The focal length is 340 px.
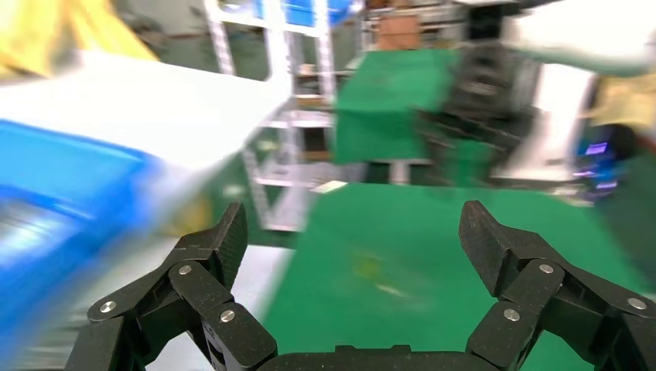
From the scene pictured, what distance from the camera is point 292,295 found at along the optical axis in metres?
0.585

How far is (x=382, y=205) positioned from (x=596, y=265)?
1.327 ft

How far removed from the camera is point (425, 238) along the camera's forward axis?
67.1 centimetres

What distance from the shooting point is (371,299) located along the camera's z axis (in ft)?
1.842

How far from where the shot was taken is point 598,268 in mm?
569

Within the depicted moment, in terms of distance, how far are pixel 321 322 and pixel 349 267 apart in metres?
0.122

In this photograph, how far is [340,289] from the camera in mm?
586

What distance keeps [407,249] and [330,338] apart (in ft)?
0.764

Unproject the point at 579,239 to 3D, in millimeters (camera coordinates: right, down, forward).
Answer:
(473, 94, 629)

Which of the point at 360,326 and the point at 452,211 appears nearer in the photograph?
the point at 360,326

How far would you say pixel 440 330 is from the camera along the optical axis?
505 mm

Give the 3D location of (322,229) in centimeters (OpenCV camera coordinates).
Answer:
(-1.4, 8.5, 72.4)

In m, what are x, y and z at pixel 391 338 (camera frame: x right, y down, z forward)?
(0.094, 0.223, 0.501)

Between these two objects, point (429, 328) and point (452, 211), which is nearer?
point (429, 328)

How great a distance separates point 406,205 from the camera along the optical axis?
2.512ft

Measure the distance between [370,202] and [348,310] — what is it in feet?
0.989

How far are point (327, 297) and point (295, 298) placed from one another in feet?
0.184

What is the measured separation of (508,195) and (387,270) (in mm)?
361

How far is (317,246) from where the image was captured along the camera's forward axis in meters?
0.683

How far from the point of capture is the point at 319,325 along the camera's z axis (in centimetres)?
53.2
